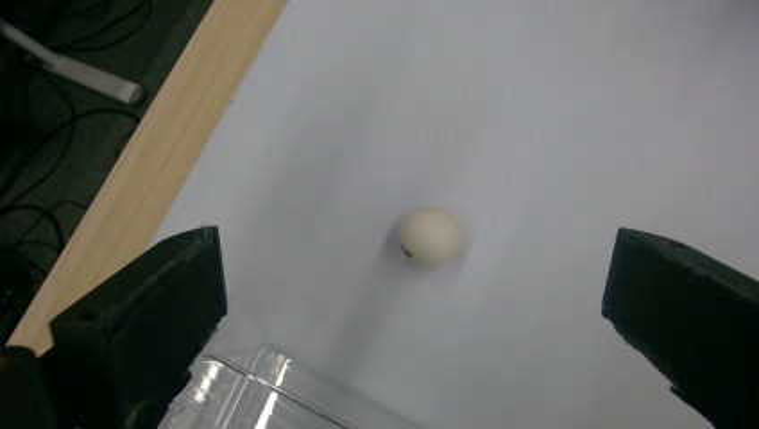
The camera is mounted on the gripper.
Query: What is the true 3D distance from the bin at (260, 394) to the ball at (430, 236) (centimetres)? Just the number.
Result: 16.8
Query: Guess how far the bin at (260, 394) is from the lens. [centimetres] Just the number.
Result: 27.9
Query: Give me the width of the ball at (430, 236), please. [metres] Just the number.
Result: 0.040
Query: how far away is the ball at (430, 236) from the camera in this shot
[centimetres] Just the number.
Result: 24.8
